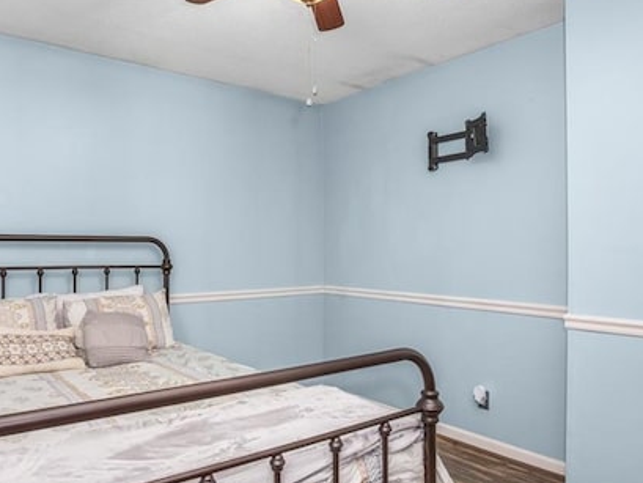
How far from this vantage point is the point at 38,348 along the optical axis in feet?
7.76

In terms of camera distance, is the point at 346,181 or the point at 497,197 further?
the point at 346,181

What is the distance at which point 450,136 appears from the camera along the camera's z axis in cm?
337

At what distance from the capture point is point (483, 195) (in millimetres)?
3235

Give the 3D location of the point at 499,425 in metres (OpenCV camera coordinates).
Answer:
(1.09, 1.14, 3.10)

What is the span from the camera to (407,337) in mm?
3678

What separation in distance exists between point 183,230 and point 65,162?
2.94ft

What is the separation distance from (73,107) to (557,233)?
119 inches

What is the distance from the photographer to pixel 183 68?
3502 millimetres

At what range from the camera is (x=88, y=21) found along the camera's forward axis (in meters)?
2.75

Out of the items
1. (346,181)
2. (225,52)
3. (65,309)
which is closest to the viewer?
(65,309)

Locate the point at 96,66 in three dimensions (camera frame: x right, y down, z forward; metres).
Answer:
(-1.47, -1.13, 3.25)

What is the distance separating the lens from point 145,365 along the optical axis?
8.20 ft

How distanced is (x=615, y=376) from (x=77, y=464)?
2.26 metres

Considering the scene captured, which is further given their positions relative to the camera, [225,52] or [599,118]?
[225,52]

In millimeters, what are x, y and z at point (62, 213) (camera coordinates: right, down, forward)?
(-1641, -176, 3093)

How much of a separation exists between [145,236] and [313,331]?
1701 millimetres

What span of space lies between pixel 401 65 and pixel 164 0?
1.66 meters

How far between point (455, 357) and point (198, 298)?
186cm

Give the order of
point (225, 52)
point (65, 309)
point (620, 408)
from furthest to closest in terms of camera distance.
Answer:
point (225, 52), point (65, 309), point (620, 408)

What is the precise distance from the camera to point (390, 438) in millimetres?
1591

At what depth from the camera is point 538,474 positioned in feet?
9.23
